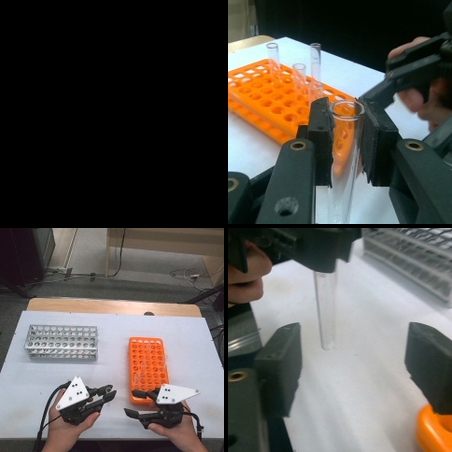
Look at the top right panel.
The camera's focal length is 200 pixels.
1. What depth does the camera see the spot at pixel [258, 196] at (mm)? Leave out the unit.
65
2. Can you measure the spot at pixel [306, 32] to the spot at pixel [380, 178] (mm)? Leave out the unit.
1421
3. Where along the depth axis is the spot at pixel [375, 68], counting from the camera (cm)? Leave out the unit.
118.0
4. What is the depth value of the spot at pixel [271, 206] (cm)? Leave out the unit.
4.8
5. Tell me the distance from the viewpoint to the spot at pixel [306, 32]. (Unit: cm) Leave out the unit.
136.4
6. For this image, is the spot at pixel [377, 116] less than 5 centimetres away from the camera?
no
